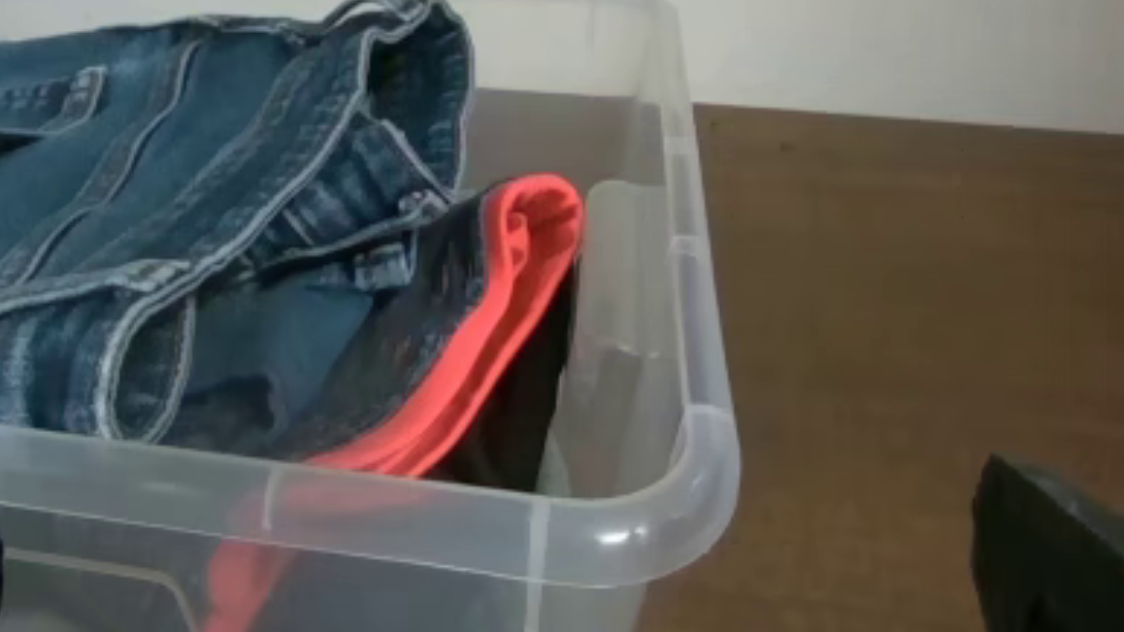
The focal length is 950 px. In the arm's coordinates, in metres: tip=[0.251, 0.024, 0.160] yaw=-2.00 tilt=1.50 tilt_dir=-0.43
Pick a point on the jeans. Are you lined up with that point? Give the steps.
Jeans: at (62, 231)
Where the gripper would land if lowered vertically: below the picture
Offset right in the picture ≈ -0.104 m
Offset up in the picture ≈ 0.153 m
Picture right, in the arm's axes = (cos(yaw), sin(yaw)) = (cos(-2.00), sin(-2.00)) = (-0.416, -0.909)
Picture up, in the arm's axes = (-sin(yaw), cos(yaw)) = (0.909, -0.416)
Move = offset right × picture right + offset up × picture up = -0.104 × (-0.416, -0.909) + 0.153 × (0.909, -0.416) = (0.182, 0.031) m
Goal = tip + move = (0.251, 0.024) + (0.182, 0.031) = (0.433, 0.055) m
Distance to move = √(0.182² + 0.031²) = 0.185 m
Lined up (within 0.02 m)? 0.185 ≥ 0.02, so no
